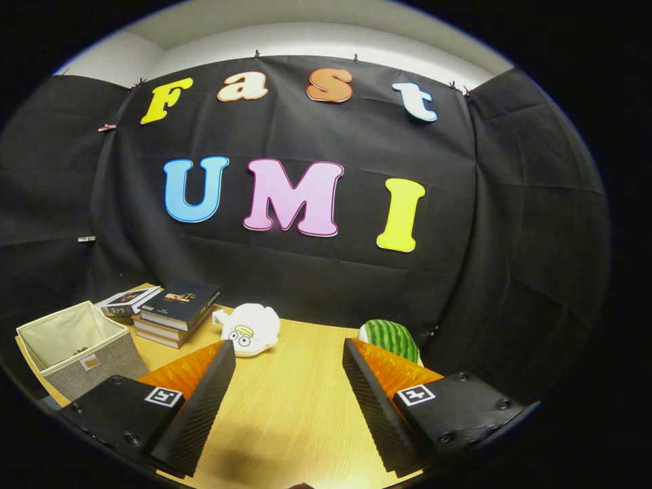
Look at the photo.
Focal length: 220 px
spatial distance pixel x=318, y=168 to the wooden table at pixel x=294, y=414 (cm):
87.7
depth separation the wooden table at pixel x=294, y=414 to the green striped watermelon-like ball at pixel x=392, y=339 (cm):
15.1
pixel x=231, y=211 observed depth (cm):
82.1
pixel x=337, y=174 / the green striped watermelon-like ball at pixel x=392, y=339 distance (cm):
66.4
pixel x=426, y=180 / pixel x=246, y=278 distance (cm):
89.4
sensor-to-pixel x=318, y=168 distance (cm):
80.1
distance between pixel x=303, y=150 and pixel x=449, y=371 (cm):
137.5
